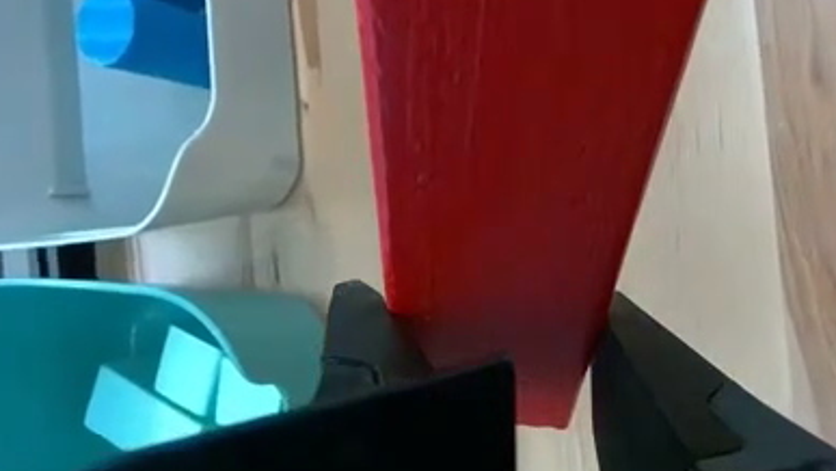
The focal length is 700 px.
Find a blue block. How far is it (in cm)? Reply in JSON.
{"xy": [143, 37], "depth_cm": 25.7}
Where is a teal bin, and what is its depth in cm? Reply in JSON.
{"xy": [87, 366], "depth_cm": 31.2}
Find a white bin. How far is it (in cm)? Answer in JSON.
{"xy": [57, 150], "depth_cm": 32.7}
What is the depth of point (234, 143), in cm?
25.6
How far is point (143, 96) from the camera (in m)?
0.326
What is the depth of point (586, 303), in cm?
8.8
